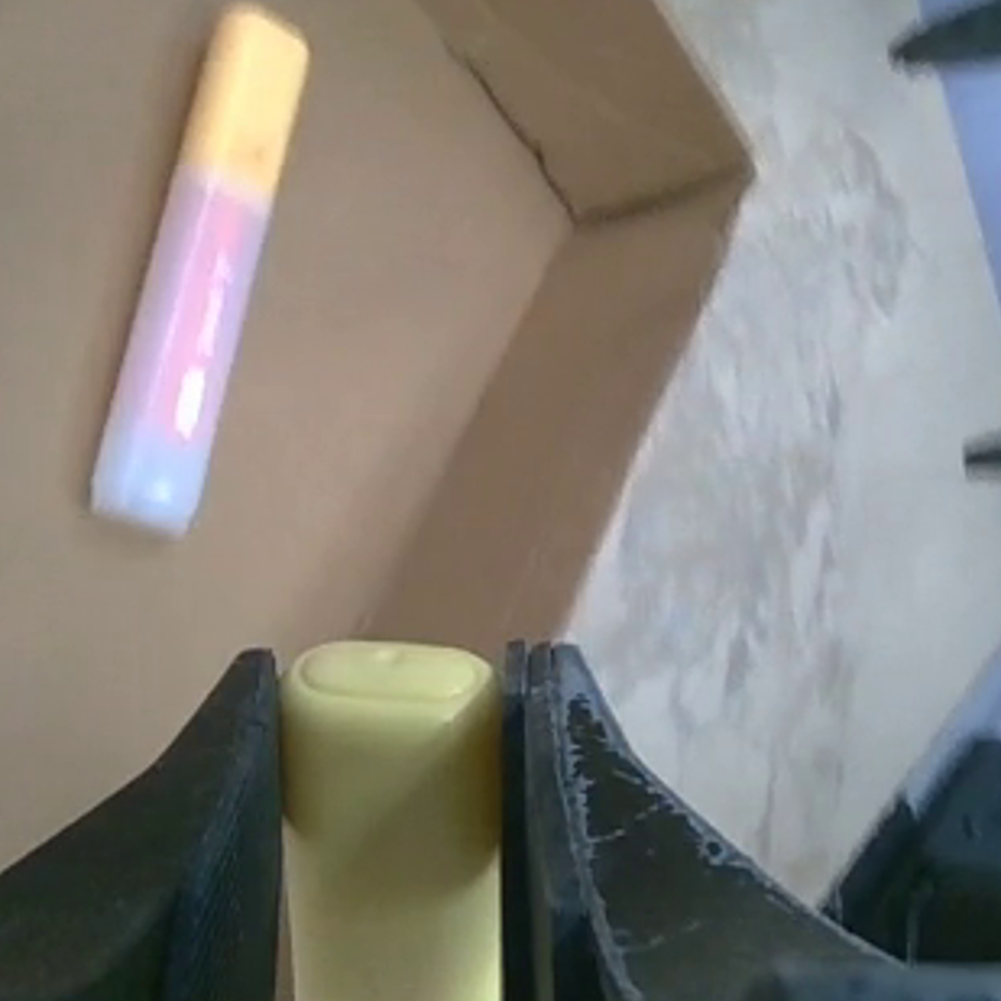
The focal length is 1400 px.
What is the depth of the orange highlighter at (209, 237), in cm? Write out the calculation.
Actual size ≈ 11.7 cm
Endpoints: (137, 527), (265, 15)
Size in the image = √((265 - 137)² + (527 - 15)²) = 528 px
Depth = focal length · actual size / size in the image = 1400 · 11.7 / 528 = 31.0 cm
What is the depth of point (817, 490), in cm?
50.9
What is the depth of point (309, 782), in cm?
13.3
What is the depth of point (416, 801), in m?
0.132
